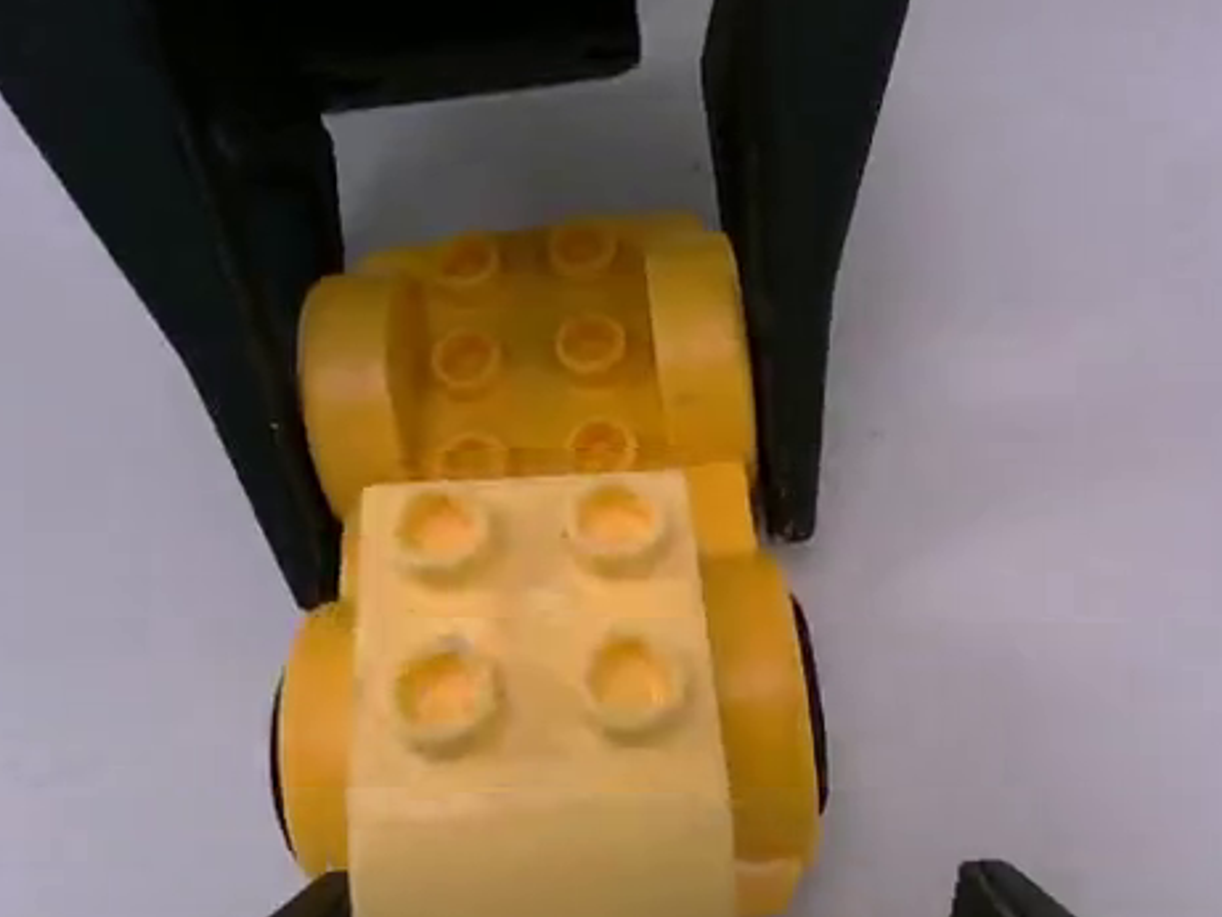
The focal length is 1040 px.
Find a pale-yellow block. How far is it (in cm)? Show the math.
Pixel: (539, 791)
Opposite edges: (350, 762), (719, 727)
Span in pixels = sqrt((719 - 350)^2 + (762 - 727)^2) = 371 px
Real span ≈ 3.3 cm
Depth = focal length * real span / span in pixels = 1040 * 3.3 / 371 = 9.3 cm
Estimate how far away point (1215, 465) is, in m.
0.15
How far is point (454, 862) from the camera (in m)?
0.09
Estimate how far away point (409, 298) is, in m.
0.14
